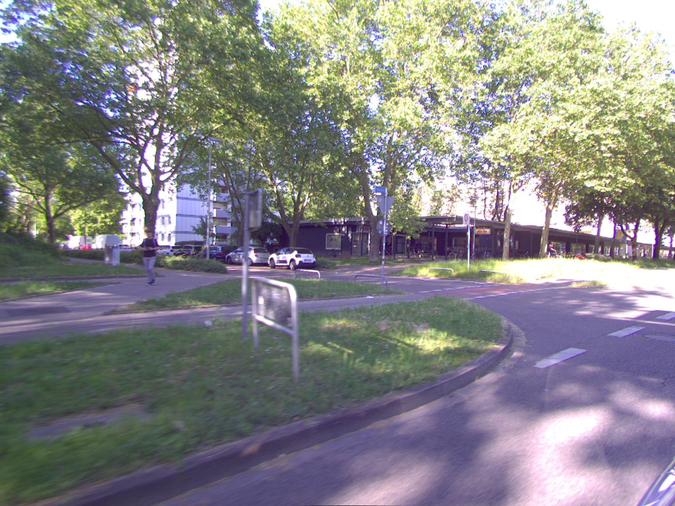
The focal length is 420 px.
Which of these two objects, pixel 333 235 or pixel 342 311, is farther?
pixel 333 235

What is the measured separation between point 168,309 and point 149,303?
428 mm

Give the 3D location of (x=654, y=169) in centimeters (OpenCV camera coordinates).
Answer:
(2394, -606, 3068)

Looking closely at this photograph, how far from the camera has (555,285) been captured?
16557 millimetres

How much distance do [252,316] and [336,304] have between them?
295cm

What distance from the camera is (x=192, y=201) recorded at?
2832 inches

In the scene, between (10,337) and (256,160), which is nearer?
(10,337)

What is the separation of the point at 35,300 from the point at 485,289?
1314cm

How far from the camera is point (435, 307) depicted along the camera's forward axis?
931 centimetres

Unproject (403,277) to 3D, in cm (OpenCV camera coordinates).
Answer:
(322, 117, 2047)

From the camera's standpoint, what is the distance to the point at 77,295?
11106 millimetres

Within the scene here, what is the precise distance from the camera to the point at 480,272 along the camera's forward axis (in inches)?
811

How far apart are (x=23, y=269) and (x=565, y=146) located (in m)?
33.9

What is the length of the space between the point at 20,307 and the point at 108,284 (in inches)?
183

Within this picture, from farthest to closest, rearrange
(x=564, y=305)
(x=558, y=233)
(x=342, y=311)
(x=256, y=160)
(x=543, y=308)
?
(x=558, y=233) > (x=256, y=160) > (x=564, y=305) > (x=543, y=308) > (x=342, y=311)

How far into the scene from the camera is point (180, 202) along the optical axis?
232ft

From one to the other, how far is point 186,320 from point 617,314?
9250 millimetres

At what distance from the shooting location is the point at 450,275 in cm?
2144

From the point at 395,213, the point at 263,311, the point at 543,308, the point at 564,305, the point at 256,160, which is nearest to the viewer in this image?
the point at 263,311

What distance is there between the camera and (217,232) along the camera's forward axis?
74.4 meters

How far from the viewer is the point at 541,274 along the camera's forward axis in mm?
20496

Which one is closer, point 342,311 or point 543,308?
point 342,311

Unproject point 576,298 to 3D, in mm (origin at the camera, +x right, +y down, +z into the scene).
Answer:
(7113, 1302, 12202)
